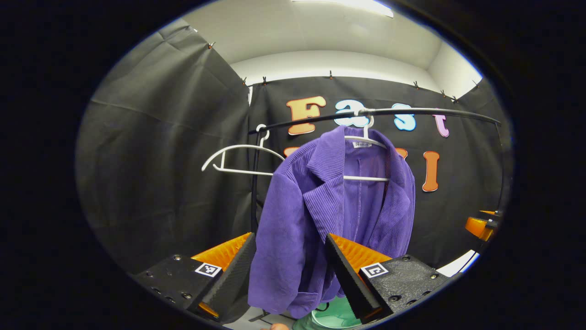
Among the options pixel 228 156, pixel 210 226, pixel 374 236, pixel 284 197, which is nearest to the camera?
pixel 284 197

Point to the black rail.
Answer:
(412,111)

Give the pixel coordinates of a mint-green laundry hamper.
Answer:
[333, 316]

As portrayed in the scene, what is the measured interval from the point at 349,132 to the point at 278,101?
856 mm

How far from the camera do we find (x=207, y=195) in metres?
0.589

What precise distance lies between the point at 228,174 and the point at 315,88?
899 millimetres

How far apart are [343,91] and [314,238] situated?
1.036 metres

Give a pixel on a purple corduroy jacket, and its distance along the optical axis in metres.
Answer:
[320, 215], 0.216 metres

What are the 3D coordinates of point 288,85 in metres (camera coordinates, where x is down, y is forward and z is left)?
(-0.734, 0.994, 0.032)

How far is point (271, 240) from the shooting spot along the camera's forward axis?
22.6cm

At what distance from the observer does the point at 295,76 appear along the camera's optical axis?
99.8cm

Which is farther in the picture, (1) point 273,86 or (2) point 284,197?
(1) point 273,86

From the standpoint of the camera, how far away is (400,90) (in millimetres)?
764

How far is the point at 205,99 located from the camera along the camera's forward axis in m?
0.550

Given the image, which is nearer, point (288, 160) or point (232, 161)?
point (288, 160)

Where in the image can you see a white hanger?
[366,137]

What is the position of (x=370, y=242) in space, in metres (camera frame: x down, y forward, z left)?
(0.215, 0.283, -0.197)

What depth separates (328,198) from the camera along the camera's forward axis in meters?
0.225

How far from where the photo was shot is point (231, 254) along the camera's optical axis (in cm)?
9.1

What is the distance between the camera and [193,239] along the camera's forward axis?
0.446 metres

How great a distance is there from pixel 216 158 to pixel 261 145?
1.112 ft
